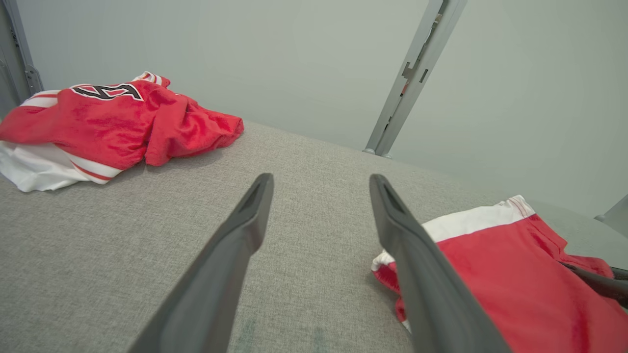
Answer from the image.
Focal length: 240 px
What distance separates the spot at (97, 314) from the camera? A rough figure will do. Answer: 6 inches
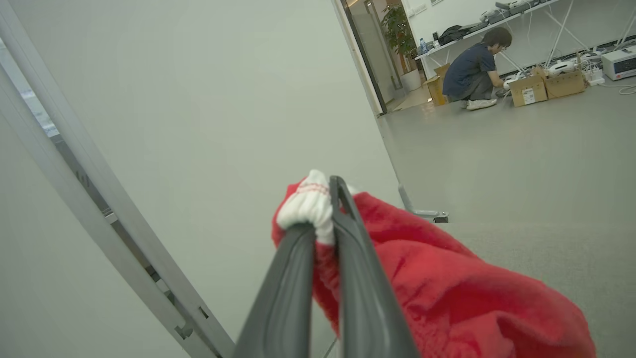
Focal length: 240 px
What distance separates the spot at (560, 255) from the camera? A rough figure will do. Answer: 17 inches
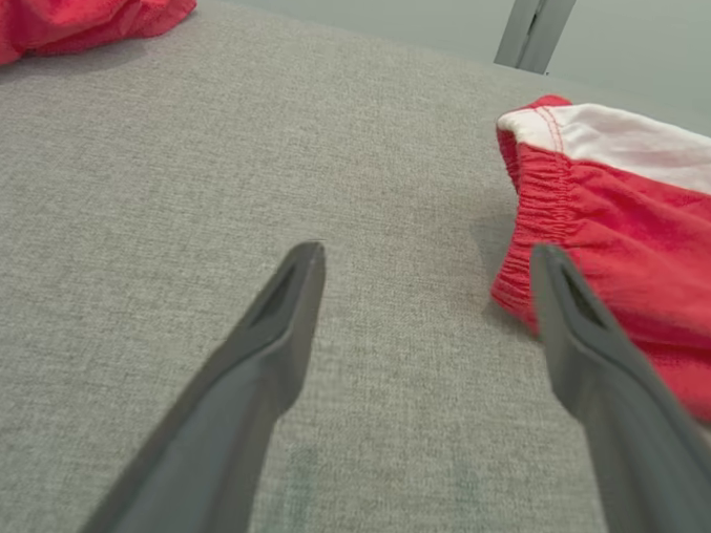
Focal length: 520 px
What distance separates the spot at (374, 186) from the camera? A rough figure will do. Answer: 9 inches
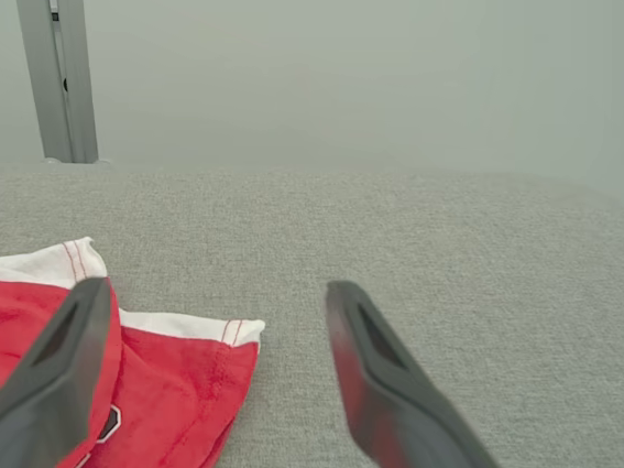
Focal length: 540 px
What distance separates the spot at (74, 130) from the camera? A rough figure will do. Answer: 27 inches
